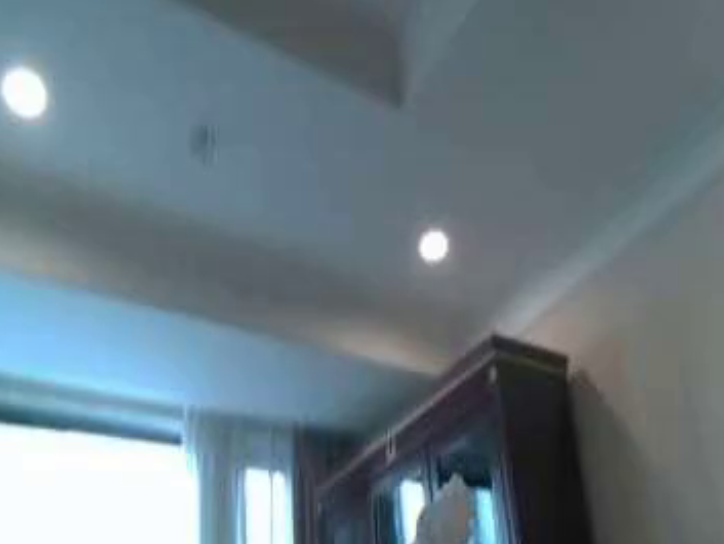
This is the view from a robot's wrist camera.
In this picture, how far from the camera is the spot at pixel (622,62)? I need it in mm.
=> 2216 millimeters
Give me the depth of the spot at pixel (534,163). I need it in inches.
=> 101.1 inches
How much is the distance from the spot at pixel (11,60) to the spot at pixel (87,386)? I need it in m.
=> 1.697 meters
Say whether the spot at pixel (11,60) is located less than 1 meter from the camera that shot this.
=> No
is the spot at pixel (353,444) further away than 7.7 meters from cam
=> No
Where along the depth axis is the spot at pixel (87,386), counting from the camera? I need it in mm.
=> 3526 millimeters
